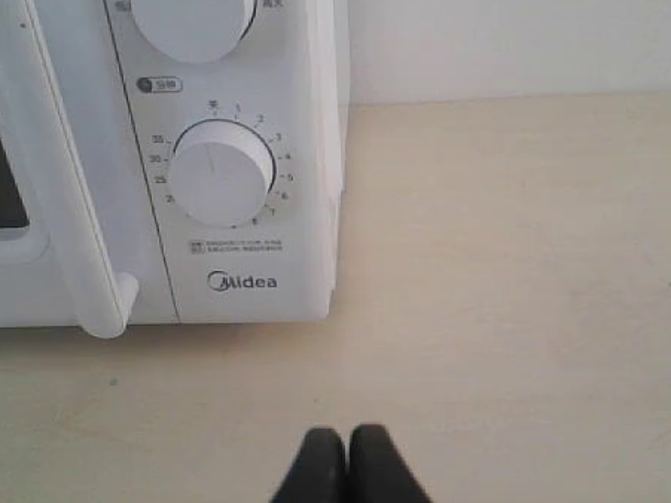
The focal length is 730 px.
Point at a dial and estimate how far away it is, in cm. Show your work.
Position in the image: (222, 168)
Edges: (202, 224), (238, 123)
Apparent size = √((238 − 202)² + (224 − 123)²) = 107 px
True size ≈ 5.0 cm
Depth = focal length × true size ÷ apparent size = 730 × 5.0 ÷ 107 = 34.1 cm
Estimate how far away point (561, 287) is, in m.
0.432
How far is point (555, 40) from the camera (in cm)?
63.1
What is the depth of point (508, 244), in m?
0.473
